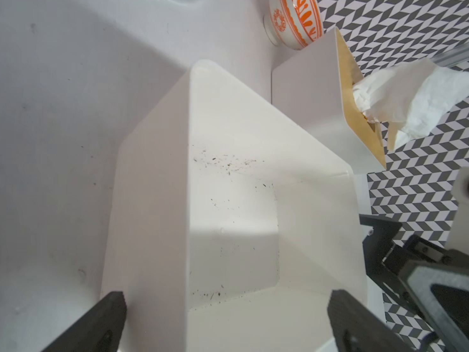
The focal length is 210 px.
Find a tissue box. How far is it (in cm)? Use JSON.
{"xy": [312, 81], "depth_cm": 27.4}
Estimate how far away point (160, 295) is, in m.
0.081
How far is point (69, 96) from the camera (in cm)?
14.3
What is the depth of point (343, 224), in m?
0.235
